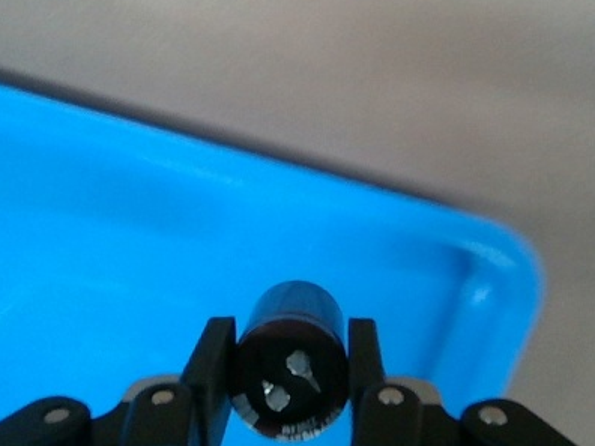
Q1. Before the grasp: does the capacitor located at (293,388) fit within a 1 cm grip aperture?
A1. No

